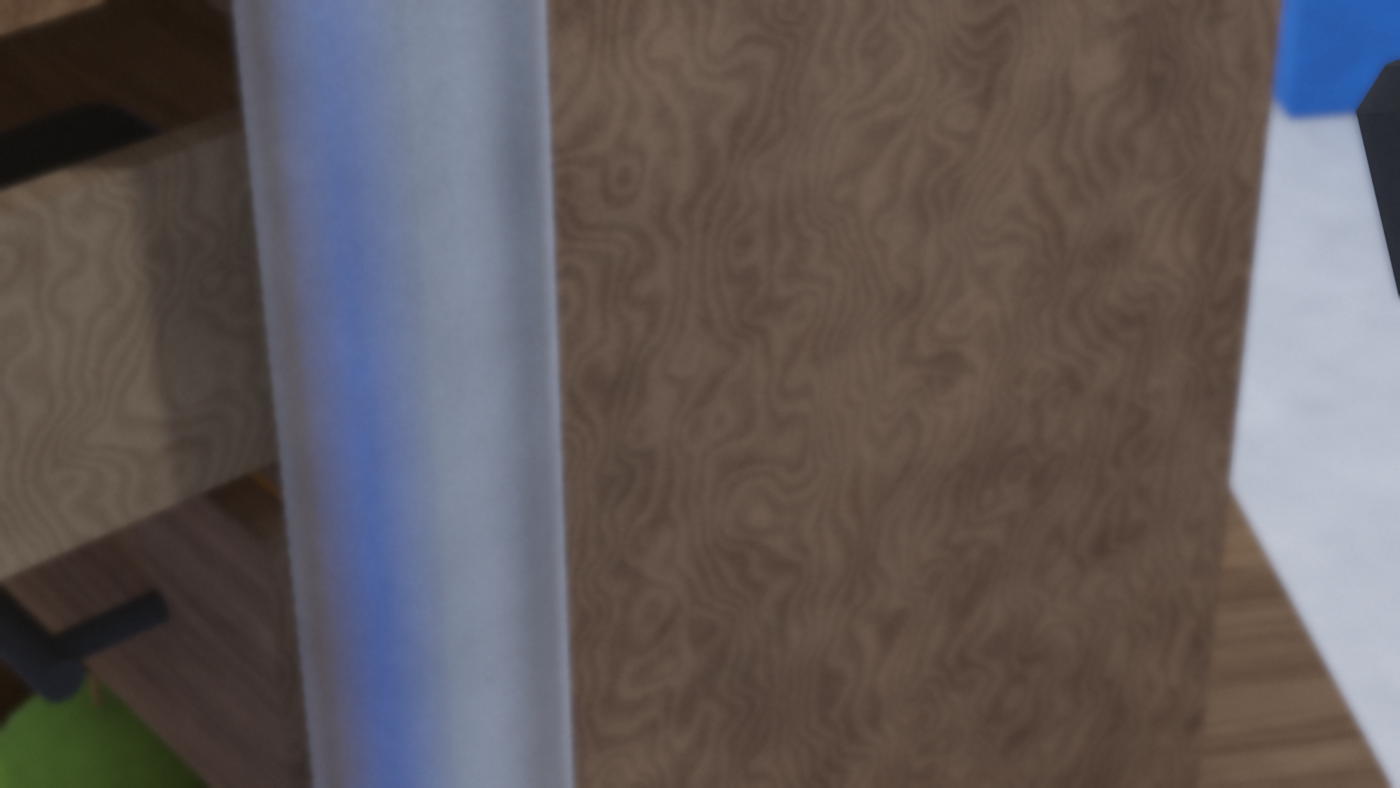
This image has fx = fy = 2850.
The camera sees the spot at [1235, 476] at a depth of 2.05 m.
The camera sees the spot at [1052, 598] at a depth of 0.73 m.
The camera sees the spot at [325, 368] at a depth of 0.44 m.
The camera sees the spot at [263, 385] at a depth of 0.56 m.
